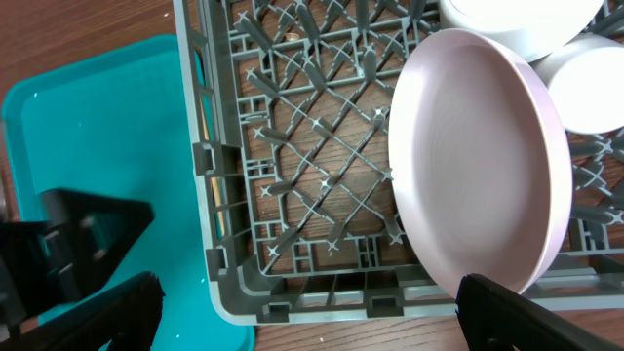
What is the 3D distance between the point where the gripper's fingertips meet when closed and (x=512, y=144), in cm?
16.3

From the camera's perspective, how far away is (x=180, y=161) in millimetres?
390

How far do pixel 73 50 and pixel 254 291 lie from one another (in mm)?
404

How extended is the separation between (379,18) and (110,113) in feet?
1.162

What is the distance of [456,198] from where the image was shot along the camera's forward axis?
9.66 inches

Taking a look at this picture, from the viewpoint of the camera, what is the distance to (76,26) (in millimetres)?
423

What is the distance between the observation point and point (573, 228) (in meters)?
0.305

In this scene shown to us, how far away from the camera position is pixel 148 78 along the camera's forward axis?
39.8 centimetres

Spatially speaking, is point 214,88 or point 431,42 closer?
point 431,42

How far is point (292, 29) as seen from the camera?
0.354 meters

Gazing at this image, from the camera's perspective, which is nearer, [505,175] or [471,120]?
[505,175]

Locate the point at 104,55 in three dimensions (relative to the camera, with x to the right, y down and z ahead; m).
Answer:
(-0.260, -0.152, 0.399)

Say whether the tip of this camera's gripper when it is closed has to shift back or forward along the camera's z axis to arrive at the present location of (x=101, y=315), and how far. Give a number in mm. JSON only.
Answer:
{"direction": "back", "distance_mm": 26}

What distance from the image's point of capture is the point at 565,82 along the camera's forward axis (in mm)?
212

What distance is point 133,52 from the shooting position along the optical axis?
0.395 m

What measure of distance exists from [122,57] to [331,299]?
385 millimetres

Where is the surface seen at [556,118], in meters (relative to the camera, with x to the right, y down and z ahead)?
(0.111, -0.025, 0.140)

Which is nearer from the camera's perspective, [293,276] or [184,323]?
[293,276]

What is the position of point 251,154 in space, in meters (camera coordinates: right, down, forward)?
(-0.068, -0.023, 0.372)

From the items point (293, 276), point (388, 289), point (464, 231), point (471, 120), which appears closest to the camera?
point (471, 120)

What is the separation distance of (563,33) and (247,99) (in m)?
0.287

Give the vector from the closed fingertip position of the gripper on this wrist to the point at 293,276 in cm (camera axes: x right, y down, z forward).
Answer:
(-1.7, 8.0, 25.9)

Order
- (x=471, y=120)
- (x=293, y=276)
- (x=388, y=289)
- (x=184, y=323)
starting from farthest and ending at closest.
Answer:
(x=184, y=323), (x=293, y=276), (x=388, y=289), (x=471, y=120)

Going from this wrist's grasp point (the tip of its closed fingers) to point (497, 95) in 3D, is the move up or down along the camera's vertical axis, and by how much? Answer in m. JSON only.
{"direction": "up", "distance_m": 0.083}

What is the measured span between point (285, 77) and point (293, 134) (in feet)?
0.208

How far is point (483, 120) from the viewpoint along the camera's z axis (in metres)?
0.208

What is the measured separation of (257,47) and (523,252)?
1.035 ft
